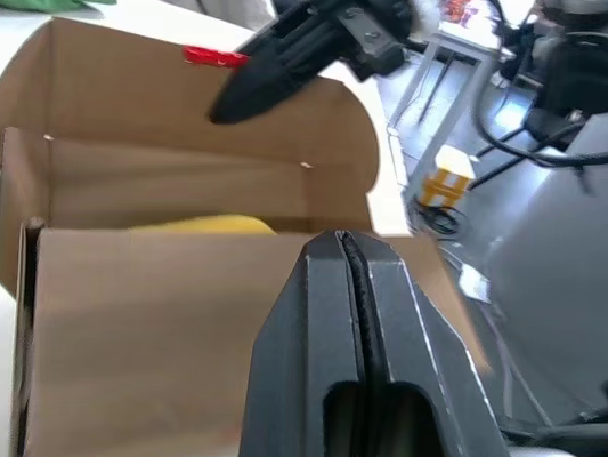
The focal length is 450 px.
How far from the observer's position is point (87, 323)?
11.9cm

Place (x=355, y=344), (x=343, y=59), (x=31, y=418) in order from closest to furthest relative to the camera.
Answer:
(x=355, y=344) → (x=31, y=418) → (x=343, y=59)

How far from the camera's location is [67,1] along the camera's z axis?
0.51 m

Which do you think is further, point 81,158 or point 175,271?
point 81,158

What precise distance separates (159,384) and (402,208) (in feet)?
0.95

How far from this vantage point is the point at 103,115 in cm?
24.3

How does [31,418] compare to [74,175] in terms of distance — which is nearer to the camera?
[31,418]

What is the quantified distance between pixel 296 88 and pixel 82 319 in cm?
15.2

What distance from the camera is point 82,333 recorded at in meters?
0.12

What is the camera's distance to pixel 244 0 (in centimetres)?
79.2

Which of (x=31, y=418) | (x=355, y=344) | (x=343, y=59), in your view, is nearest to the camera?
(x=355, y=344)

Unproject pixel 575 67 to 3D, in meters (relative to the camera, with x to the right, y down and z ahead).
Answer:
(0.178, -0.105, 0.289)

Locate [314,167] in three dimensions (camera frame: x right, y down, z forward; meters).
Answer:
(0.007, -0.042, 0.312)

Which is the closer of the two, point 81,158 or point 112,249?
point 112,249

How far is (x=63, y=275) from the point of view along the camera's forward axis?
122mm

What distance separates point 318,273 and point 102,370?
7.6cm

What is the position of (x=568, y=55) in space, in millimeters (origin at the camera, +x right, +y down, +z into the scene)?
(173, -113, 288)

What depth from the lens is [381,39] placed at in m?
0.19

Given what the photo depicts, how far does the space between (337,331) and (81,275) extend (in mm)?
90

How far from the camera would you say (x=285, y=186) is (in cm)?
30.6

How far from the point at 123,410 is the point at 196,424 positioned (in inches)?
0.74

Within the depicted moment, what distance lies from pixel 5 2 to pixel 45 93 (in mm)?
330

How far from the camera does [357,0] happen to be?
0.646ft
